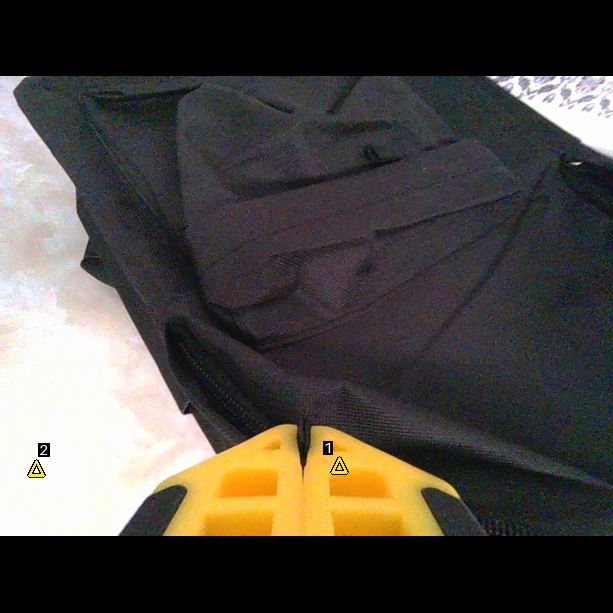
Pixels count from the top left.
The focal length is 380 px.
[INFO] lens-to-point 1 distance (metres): 0.072
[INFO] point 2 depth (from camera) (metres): 0.231
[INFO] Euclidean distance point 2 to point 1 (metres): 0.243
